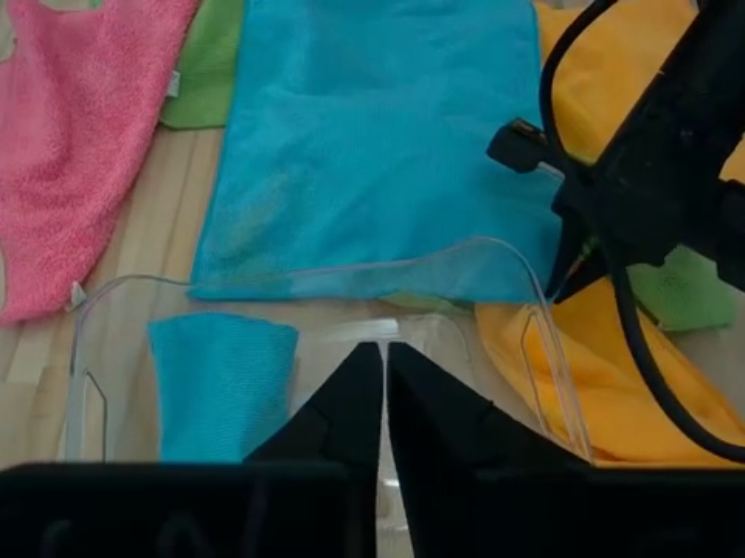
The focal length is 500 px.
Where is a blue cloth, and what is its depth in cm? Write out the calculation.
Location: (222, 354)
Edges: (159, 387), (287, 387)
Size in pixels = 287 - 159 = 128 px
True size ≈ 7.7 cm
Distance from the camera = focal length × true size / size in pixels = 500 × 7.7 / 128 = 30.1 cm
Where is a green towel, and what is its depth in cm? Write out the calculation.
Location: (197, 107)
Edges: (180, 58), (234, 69)
Size in pixels = √((234 - 180)² + (69 - 58)²) = 55 px
True size ≈ 4.6 cm
Distance from the camera = focal length × true size / size in pixels = 500 × 4.6 / 55 = 41.8 cm
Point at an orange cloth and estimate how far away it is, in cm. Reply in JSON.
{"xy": [637, 440], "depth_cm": 32.6}
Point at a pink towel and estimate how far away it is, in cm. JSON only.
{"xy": [64, 103], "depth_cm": 41.8}
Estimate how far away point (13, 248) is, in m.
0.374
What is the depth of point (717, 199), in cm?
25.9
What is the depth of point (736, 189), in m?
0.257
